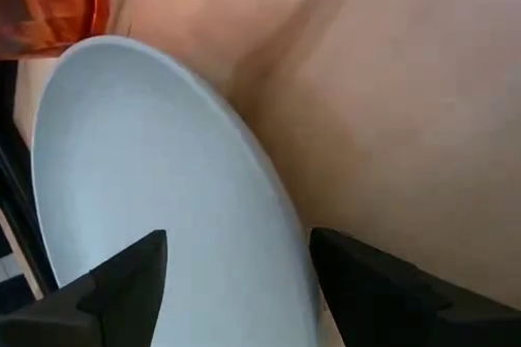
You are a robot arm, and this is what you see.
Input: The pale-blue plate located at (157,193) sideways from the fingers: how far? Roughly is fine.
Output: That's 4 centimeters to the left.
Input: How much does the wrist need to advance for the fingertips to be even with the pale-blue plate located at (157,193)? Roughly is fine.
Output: 6 centimeters from the fingertips.
